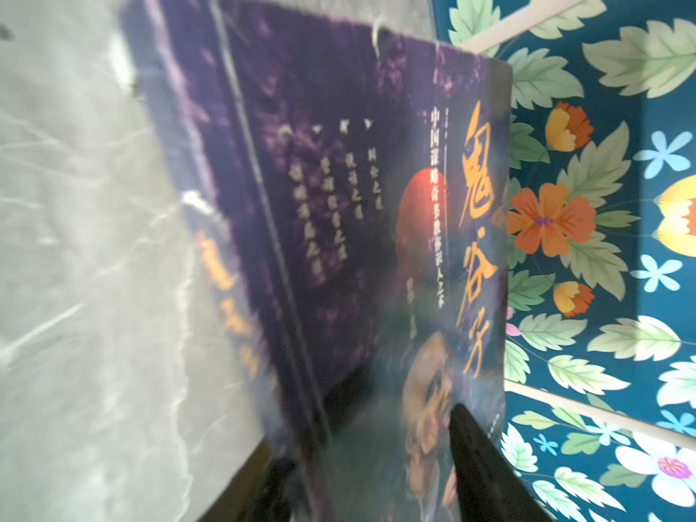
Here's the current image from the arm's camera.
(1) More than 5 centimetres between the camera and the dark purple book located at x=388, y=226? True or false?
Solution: True
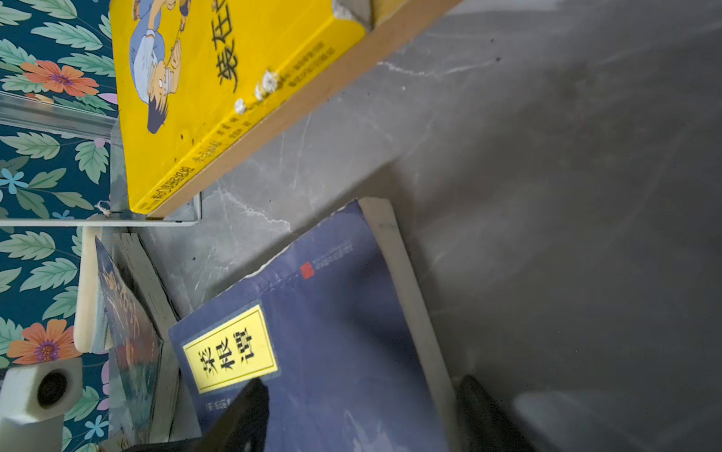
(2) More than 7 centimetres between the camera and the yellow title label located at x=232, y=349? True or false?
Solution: True
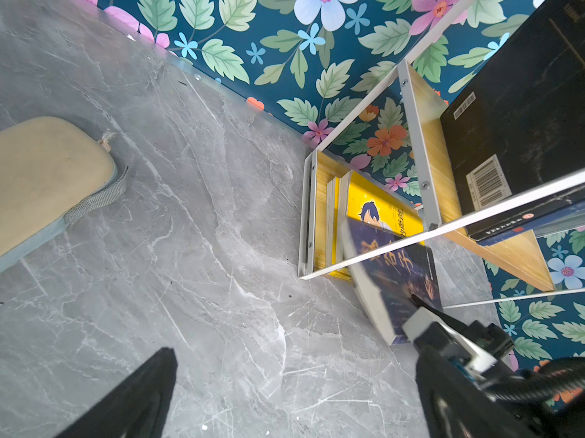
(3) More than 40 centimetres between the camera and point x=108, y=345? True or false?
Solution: False
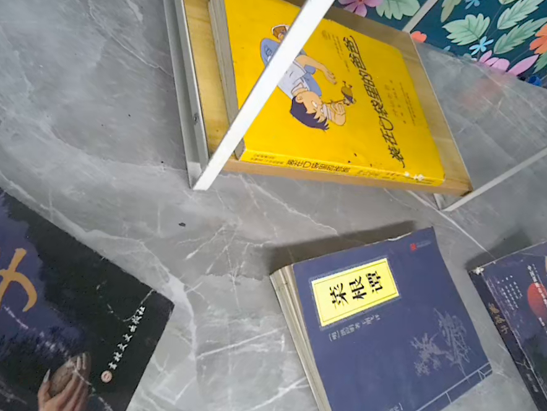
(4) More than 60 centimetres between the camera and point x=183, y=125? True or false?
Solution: False
